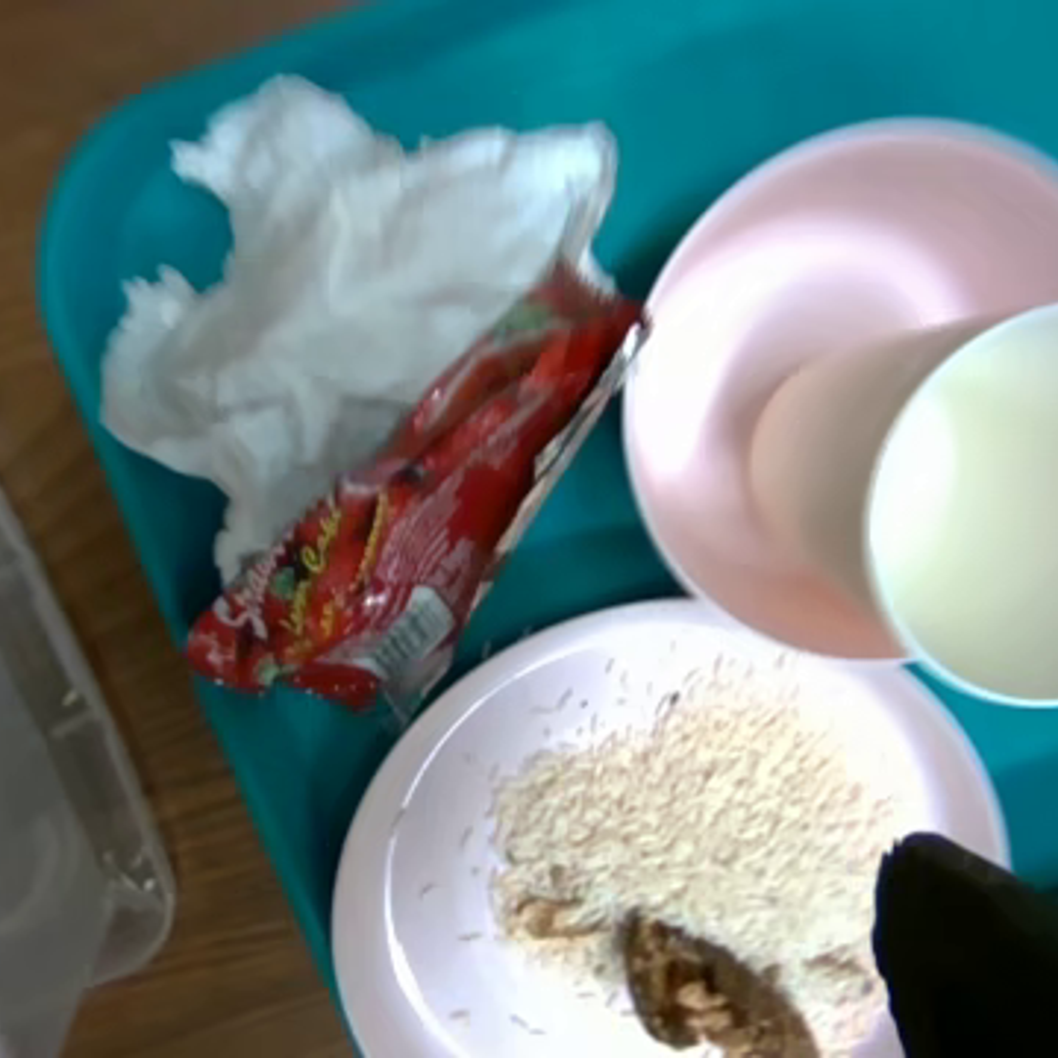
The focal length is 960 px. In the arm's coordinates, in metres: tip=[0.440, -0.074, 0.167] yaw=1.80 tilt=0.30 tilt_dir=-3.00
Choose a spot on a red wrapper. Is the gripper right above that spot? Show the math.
Red wrapper: pixel (336, 618)
Where the gripper would land: (407, 577)
Offset right in the image: about -0.018 m
Offset up in the image: about -0.010 m
Image right, in the arm's axes = (cos(yaw), sin(yaw)) = (cos(1.80), sin(1.80)) = (-0.227, 0.974)
Image up, in the arm's axes = (-sin(yaw), cos(yaw)) = (-0.974, -0.227)
Move = offset right * image right + offset up * image up = -0.018 * (-0.227, 0.974) + (-0.010) * (-0.974, -0.227) = (0.014, -0.015) m
Goal = tip + move = (0.440, -0.074) + (0.014, -0.015) = (0.454, -0.089) m
Length of the move = sqrt(0.014^2 + (-0.015)^2) = 0.021 m
Lined up (within 0.02 m)? 0.021 >= 0.02, so no
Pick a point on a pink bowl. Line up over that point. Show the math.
Pink bowl: pixel (909, 224)
Where the gripper would land: (407, 577)
Offset right in the image: about 0.120 m
Offset up in the image: about 0.086 m
Image right, in the arm's axes = (cos(yaw), sin(yaw)) = (cos(1.80), sin(1.80)) = (-0.227, 0.974)
Image up, in the arm's axes = (-sin(yaw), cos(yaw)) = (-0.974, -0.227)
Move = offset right * image right + offset up * image up = 0.120 * (-0.227, 0.974) + 0.086 * (-0.974, -0.227) = (-0.111, 0.097) m
Goal = tip + move = (0.440, -0.074) + (-0.111, 0.097) = (0.329, 0.023) m
Length of the move = sqrt((-0.111)^2 + 0.097^2) = 0.147 m
Already lined up (within 0.02 m)? 0.147 >= 0.02, so no
